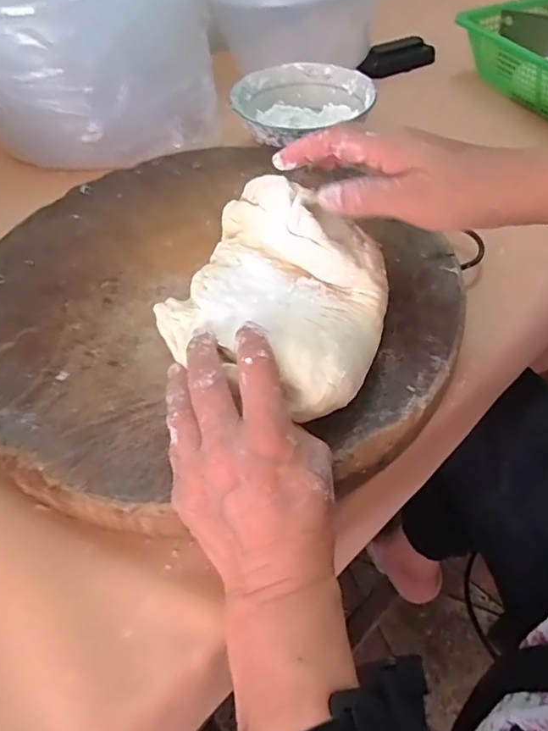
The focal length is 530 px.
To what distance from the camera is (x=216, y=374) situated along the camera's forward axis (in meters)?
0.278

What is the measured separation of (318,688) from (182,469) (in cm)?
11.3

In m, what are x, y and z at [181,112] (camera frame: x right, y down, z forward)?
(-0.094, -0.267, 0.558)

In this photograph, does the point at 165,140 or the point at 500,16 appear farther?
the point at 500,16

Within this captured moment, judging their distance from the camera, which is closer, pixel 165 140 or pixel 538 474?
pixel 538 474

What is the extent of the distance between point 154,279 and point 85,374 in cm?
9.2

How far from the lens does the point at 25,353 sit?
36.6 cm

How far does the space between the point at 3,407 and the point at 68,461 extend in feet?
0.202

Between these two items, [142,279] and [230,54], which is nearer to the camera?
[142,279]

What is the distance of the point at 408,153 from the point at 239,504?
8.07 inches

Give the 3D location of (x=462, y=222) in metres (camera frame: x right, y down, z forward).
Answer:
(0.107, -0.081, 0.284)

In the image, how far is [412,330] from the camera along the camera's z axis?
0.350 metres

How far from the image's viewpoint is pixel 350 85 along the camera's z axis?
1.815 feet

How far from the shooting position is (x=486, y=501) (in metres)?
0.476

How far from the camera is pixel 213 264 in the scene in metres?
0.354

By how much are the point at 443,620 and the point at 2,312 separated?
86.0cm

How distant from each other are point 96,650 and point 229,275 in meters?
0.218

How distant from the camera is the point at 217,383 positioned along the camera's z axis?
0.275 metres

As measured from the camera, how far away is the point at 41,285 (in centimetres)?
40.4

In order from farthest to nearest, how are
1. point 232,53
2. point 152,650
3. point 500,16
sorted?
point 232,53
point 500,16
point 152,650

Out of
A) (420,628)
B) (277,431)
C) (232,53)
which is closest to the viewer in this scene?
(277,431)

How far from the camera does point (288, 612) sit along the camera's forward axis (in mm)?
239

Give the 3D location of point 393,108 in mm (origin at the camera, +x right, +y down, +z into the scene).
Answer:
(150, -320, 628)
